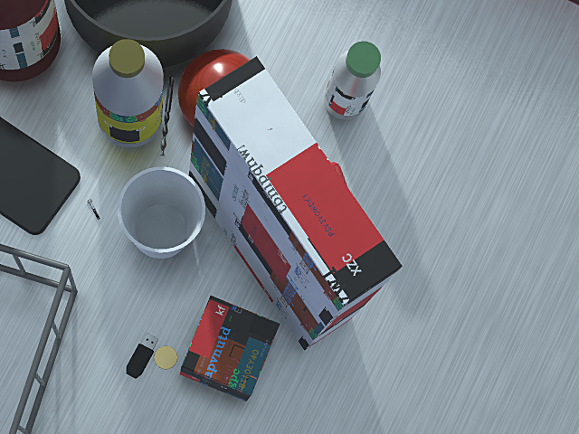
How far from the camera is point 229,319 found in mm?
1351

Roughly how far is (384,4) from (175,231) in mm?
306

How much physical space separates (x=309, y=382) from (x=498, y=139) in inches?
11.87

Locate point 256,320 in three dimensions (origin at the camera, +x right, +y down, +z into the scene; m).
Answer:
(-0.029, 0.092, 1.353)

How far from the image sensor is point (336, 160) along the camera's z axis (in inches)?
57.83

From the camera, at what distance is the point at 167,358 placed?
4.642ft

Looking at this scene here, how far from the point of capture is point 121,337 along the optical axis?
1.417 m

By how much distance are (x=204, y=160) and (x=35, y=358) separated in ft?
0.721

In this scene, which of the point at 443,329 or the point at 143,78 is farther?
the point at 443,329

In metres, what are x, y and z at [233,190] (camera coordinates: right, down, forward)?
(-0.046, -0.022, 1.267)

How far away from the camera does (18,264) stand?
53.09 inches

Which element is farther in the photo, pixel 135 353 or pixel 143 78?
pixel 135 353

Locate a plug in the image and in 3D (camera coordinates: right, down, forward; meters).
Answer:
[141, 356], at (-0.136, 0.129, 1.408)

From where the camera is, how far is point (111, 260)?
1.430 meters

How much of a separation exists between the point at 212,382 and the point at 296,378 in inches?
3.75

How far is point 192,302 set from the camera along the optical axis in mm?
1429

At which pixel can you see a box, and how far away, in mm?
(285, 205), 1150 mm

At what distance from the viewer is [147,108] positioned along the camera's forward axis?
1.338m
